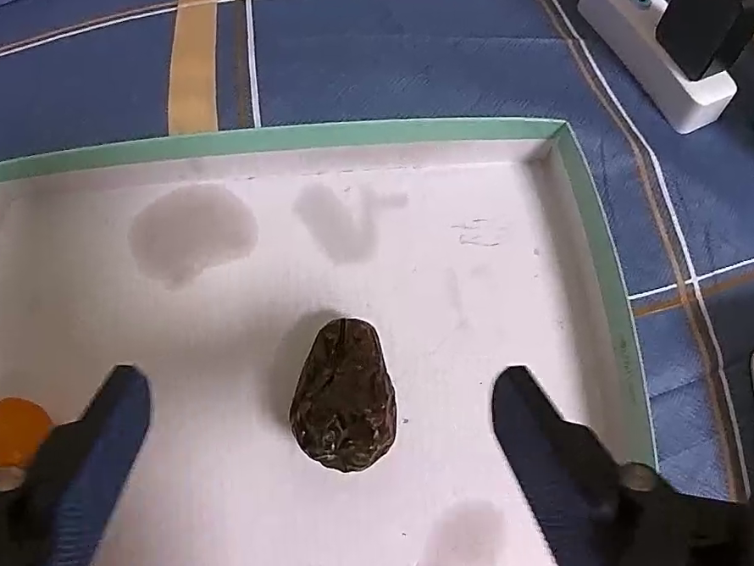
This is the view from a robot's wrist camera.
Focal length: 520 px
With x counting up from the image's left edge, would assigning the dark wrinkled fruit located at (345,423)'s x to the orange located at (11,430) by mistake give an x that is too large or too small? Answer: too large
If you cropped inward from the right edge of this photo, which would be cut off first, the orange located at (11,430) or the dark wrinkled fruit located at (345,423)? Answer: the dark wrinkled fruit
